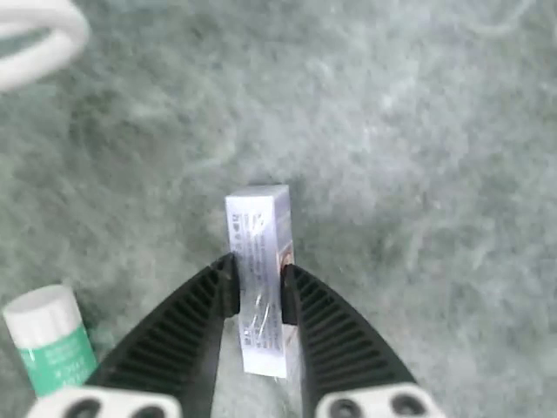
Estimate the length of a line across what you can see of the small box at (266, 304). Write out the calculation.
Actual size ≈ 6.2 cm
Edge pixels: (256, 185), (272, 376)
Apparent size = √((272 - 256)² + (376 - 185)²) = 192 px
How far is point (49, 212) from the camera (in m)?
0.129
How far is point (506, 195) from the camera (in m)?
0.134
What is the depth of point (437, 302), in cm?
14.0
